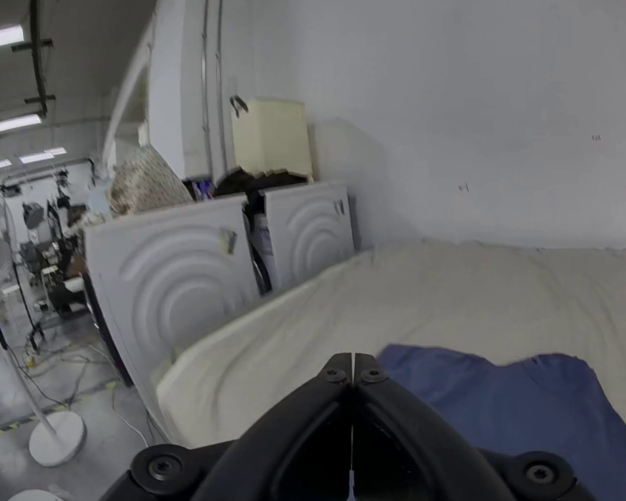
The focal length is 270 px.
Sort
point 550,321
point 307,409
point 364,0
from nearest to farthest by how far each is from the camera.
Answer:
point 307,409
point 550,321
point 364,0

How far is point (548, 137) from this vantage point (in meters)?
0.781

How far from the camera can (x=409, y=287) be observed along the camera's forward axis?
2.472ft

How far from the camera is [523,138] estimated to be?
0.860m

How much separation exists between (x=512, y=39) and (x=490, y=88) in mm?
269

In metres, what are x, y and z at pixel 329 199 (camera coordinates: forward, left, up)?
(1.311, -0.077, 0.243)

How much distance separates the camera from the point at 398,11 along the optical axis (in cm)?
103.0

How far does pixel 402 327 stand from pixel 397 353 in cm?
9.1

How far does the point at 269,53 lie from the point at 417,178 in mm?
1495

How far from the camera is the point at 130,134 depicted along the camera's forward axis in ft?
12.372

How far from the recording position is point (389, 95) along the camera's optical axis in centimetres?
122.8

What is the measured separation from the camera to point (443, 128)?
3.603 feet

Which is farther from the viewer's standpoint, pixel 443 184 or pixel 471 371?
pixel 443 184

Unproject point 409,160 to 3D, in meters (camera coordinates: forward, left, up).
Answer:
(1.268, -0.474, 0.450)

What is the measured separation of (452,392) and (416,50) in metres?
1.430

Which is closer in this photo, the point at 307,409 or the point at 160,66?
the point at 307,409

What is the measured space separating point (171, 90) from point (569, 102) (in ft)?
7.588

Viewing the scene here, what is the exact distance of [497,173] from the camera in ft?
3.239

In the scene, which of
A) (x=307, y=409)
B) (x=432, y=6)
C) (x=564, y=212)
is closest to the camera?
(x=307, y=409)

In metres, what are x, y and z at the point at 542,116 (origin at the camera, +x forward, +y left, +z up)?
(0.769, -0.933, 0.556)

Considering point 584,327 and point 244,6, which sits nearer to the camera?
point 584,327

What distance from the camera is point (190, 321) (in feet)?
2.678

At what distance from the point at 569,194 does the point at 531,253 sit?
34.5cm
